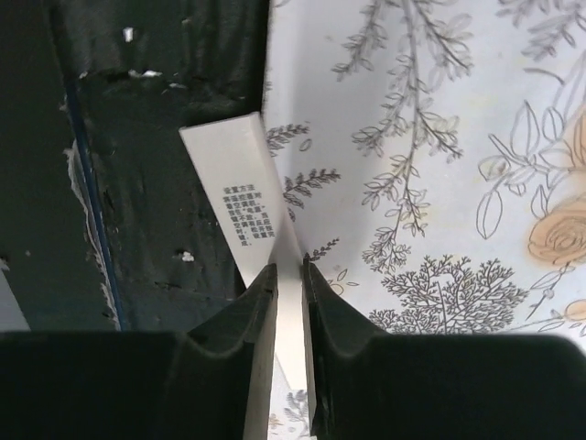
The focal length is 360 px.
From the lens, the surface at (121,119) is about 126 mm away.
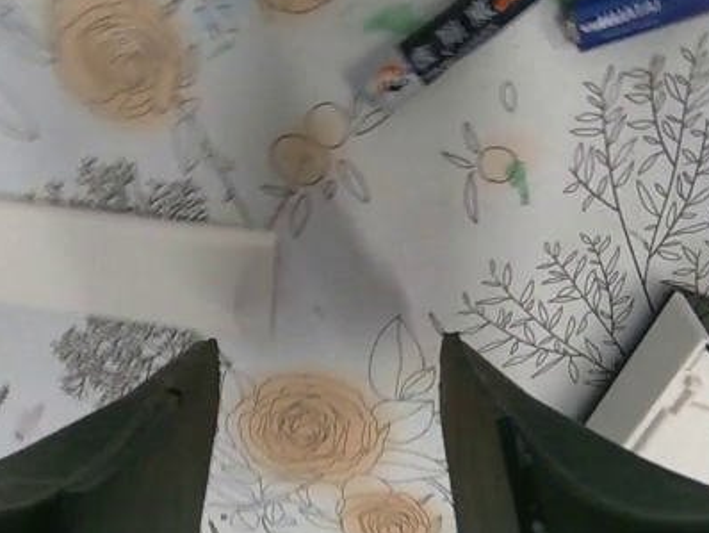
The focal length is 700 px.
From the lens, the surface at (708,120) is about 141 mm away.
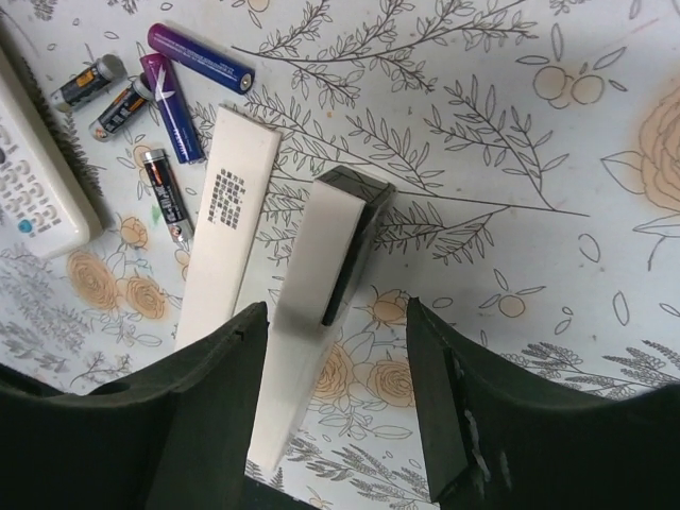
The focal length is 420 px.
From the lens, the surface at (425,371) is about 118 mm away.
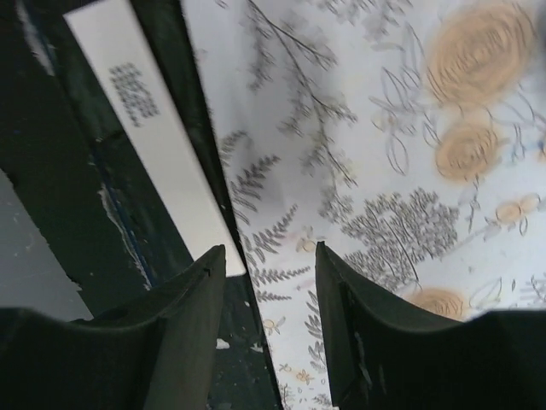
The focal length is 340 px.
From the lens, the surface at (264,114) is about 152 mm away.
